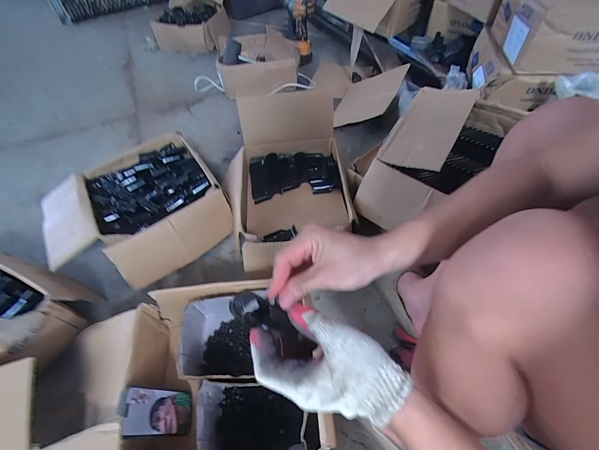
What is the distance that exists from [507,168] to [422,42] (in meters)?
0.96

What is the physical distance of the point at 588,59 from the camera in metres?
0.68

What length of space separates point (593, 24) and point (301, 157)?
72.5 cm

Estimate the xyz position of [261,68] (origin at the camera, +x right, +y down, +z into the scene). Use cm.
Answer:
(-16.1, -66.5, 123.8)

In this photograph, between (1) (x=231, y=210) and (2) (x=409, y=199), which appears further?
(1) (x=231, y=210)

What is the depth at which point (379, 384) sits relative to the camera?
25.7 centimetres

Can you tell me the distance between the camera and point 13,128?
1.25m

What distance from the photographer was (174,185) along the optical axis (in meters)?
0.84

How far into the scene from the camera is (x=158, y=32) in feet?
5.49

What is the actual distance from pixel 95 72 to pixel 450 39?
1.60m

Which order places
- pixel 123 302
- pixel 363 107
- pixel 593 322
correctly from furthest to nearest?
pixel 363 107
pixel 123 302
pixel 593 322

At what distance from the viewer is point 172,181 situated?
84.3 cm

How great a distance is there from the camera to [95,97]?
1354 mm

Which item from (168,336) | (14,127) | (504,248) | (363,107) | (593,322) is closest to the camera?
(593,322)

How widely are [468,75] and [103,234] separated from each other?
1147 millimetres

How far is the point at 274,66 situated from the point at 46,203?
93.6 cm

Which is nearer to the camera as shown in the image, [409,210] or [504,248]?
[504,248]

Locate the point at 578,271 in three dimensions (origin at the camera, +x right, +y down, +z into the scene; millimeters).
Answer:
(197, 33, 206)

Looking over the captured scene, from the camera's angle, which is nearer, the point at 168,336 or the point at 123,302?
the point at 168,336

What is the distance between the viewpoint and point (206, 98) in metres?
1.32

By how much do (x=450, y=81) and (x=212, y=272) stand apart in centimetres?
92.7

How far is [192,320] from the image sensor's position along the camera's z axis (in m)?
0.60

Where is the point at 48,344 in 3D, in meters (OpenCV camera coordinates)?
(-0.518, 0.246, 0.602)
